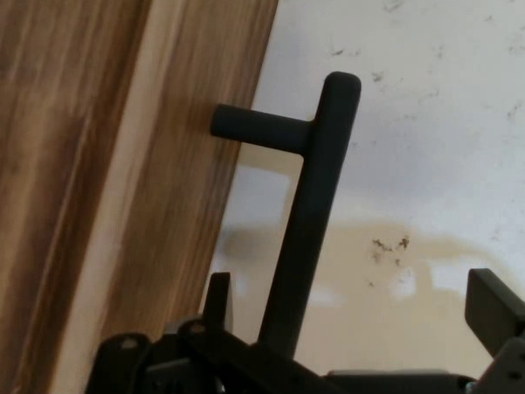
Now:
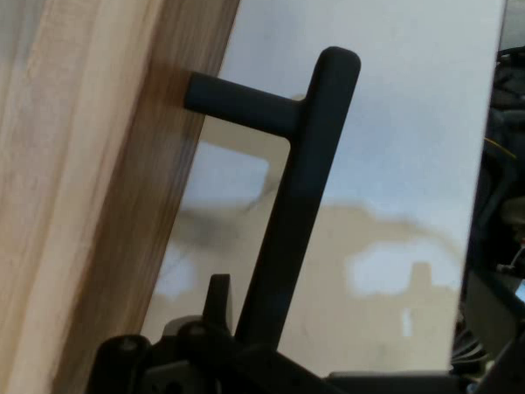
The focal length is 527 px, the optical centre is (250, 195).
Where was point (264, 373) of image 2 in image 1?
on the gripper
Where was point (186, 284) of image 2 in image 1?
out of view
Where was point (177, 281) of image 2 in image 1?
out of view
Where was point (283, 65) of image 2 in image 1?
out of view
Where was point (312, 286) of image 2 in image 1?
out of view
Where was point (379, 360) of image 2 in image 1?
out of view
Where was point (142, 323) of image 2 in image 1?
out of view
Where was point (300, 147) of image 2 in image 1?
moved
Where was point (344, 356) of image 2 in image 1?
out of view
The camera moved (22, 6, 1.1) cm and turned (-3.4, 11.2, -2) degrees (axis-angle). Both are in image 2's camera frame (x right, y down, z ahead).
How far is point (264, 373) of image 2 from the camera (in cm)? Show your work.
Same point in image 1: it moves with the camera, so can't triangulate
Depth: about 10.3 cm
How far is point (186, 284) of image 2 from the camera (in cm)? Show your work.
Same point in image 1: out of view, so can't triangulate
Depth: about 25.0 cm
